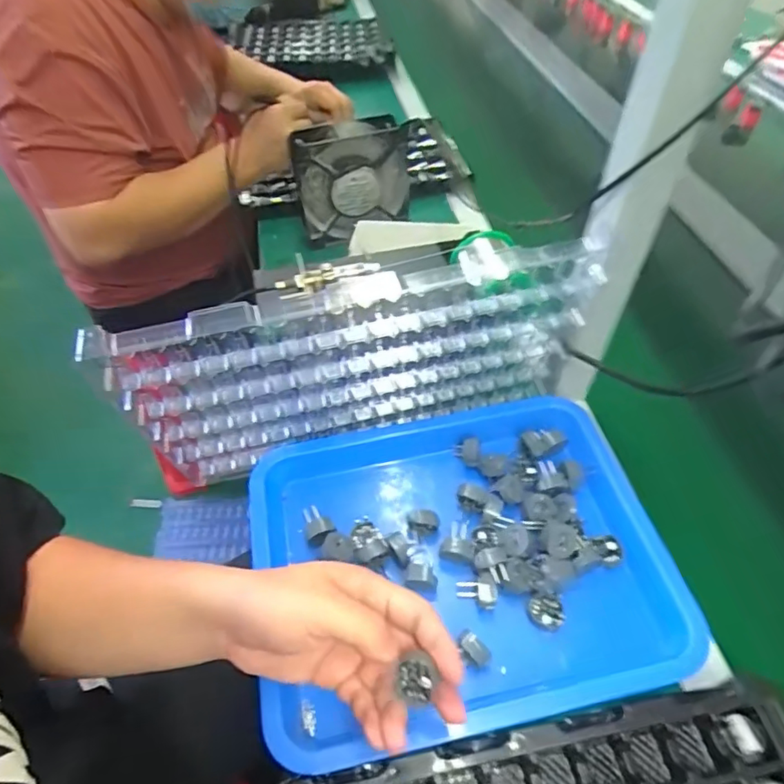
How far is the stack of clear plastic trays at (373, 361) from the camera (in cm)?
44.7
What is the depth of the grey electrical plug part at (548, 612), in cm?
43.2
